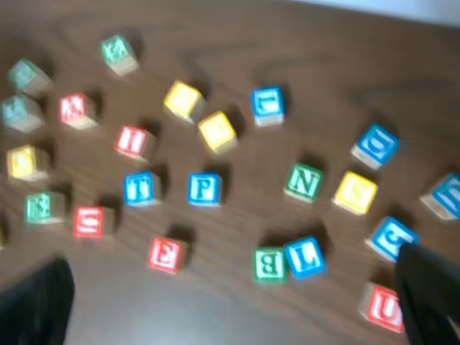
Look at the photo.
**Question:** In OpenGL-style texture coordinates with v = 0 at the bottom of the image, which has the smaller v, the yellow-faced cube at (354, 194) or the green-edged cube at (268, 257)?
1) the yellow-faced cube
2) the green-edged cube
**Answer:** 2

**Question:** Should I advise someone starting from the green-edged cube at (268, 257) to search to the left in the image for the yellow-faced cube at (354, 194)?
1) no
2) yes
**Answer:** 1

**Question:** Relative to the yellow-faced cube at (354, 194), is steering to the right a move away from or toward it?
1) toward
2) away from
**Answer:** 1

